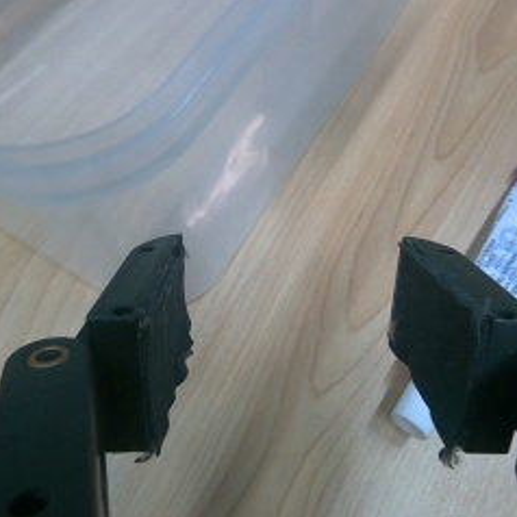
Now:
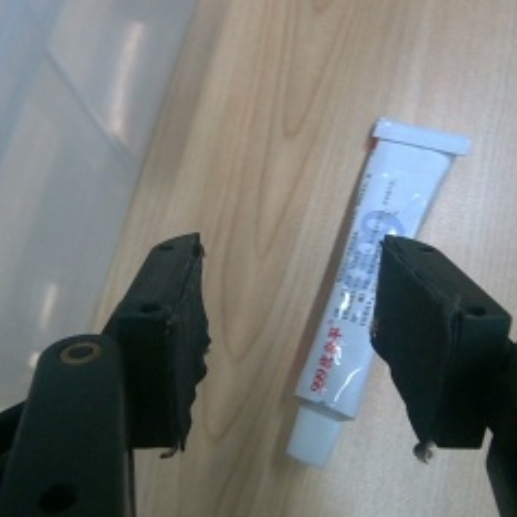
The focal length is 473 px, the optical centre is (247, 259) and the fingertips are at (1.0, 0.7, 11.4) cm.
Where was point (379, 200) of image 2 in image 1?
out of view
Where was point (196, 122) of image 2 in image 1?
[359, 129]
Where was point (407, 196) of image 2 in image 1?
out of view
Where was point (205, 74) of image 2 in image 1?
[375, 96]
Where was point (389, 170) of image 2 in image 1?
out of view
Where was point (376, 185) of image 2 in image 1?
out of view
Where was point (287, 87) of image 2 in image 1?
[445, 121]
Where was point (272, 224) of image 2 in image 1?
[411, 223]
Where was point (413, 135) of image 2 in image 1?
out of view
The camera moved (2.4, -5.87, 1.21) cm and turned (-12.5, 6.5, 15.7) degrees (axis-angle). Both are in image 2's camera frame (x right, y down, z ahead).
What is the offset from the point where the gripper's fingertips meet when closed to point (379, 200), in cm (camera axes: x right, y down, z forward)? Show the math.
In image 1: out of view, so can't triangulate
Depth ≈ 16.9 cm
Right of the camera = (x − centre x) × depth / focal length = (379 − 247) × 16.9 / 473 = 4.7 cm
Down from the camera = (y − centre y) × depth / focal length = (200 − 259) × 16.9 / 473 = -2.1 cm
Offset = (right, down, depth) − fingertips = (4.7, -2.1, 16.9) − (1.0, 0.7, 11.4) = (3.7, -2.8, 5.5) cm
Would the fingertips close on that exact spot? no
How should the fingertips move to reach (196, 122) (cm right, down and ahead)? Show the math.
In image 1: (359, 129)
Lens distortion: small
With the camera's turn undone = (359, 129) rotated by (12.5, -6.5, -15.7) degrees = (255, -8)
Shift in y = -8 − 122 = -130 px
Pixels from centre = -8 − 259 = -267 px
Depth = (focal length × move down − pixels from centre × move ahead) / shift = (473 × (-5.87) − (-267) × 1.21) / (-130) = (-2776.51 − (-323.07)) / (-130) = -2453.44 / (-130) = 18.9 cm
Right of the camera = (x − centre x) × depth / focal length = (196 − 247) × 18.9 / 473 = -2.0 cm
Down from the camera = (y − centre y) × depth / focal length = (122 − 259) × 18.9 / 473 = -5.5 cm
Offset = (right, down, depth) − fingertips = (-2.0, -5.5, 18.9) − (1.0, 0.7, 11.4) = (-3.0, -6.2, 7.5) cm
Would the fingertips close on that exact spot? no
